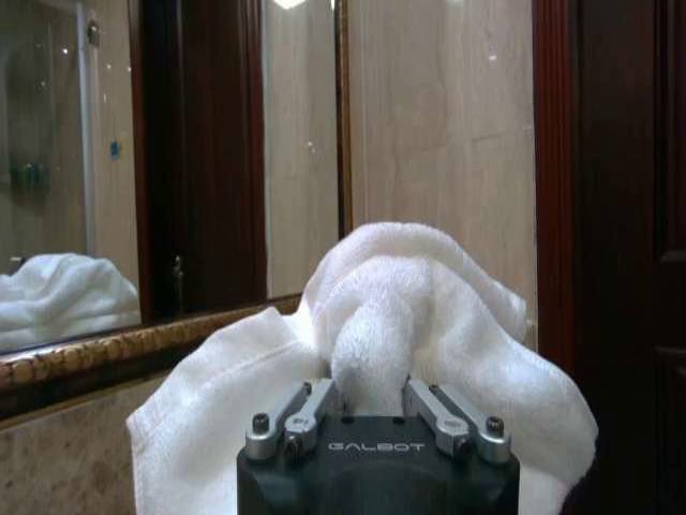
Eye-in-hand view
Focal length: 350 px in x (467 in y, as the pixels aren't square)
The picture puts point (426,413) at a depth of 14 cm.
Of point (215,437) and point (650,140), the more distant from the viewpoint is point (650,140).
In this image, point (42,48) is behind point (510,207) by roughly 116 cm.
